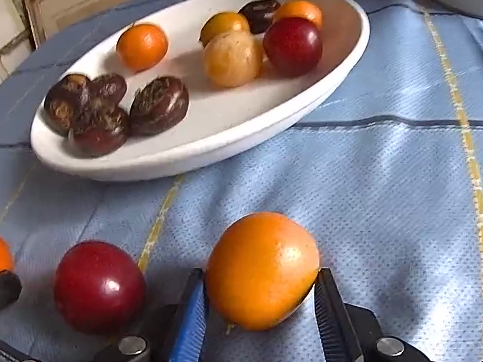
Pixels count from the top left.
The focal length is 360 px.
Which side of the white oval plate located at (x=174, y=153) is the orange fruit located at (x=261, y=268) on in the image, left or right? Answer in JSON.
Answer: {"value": "right"}
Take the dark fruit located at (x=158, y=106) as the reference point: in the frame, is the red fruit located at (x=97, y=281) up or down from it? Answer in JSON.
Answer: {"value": "down"}
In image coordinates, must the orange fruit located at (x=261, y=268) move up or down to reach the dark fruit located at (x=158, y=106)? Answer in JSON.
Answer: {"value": "up"}
